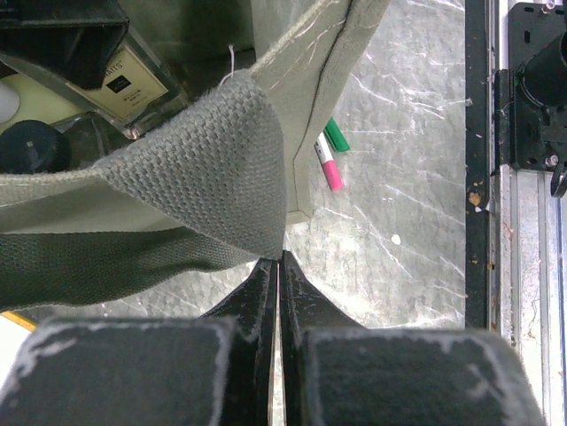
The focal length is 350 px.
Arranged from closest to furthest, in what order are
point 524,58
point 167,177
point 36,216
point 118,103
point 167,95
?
point 167,177, point 36,216, point 118,103, point 167,95, point 524,58

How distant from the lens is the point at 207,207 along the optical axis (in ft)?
0.298

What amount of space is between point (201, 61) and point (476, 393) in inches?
16.20

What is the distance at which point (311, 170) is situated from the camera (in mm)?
370

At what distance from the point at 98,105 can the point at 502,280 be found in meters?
0.408

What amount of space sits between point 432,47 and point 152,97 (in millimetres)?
314

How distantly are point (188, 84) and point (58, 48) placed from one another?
0.609 feet

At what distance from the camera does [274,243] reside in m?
0.124

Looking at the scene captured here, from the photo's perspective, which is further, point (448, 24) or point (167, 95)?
point (448, 24)

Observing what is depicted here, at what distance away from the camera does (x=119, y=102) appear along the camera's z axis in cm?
27.8

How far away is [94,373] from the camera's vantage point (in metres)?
0.031

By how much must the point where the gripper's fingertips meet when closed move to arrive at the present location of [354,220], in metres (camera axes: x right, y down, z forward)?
(0.074, -0.013, 0.213)

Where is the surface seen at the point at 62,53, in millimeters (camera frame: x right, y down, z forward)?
(-130, -96, 203)

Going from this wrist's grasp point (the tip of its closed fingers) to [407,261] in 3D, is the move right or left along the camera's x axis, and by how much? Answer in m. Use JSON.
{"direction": "right", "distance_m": 0.126}

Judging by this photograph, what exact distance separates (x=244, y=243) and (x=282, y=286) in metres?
0.018

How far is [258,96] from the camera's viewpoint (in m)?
0.084

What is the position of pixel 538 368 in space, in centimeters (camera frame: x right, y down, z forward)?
(25.1, 15.0, 33.7)

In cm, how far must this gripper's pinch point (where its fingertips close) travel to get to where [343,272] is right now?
21.6

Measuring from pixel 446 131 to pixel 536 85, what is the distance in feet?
0.328

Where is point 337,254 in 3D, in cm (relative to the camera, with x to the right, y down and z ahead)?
(5.7, 4.0, 35.6)

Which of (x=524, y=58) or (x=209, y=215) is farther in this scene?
(x=524, y=58)

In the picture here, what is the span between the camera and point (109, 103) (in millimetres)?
273

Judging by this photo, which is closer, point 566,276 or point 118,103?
point 118,103

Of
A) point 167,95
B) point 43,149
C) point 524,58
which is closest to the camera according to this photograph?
point 43,149

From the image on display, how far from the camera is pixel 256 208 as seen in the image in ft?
0.347

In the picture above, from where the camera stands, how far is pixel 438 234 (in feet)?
1.180

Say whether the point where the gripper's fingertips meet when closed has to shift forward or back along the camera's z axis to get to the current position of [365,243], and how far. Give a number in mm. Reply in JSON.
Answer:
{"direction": "forward", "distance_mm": 209}
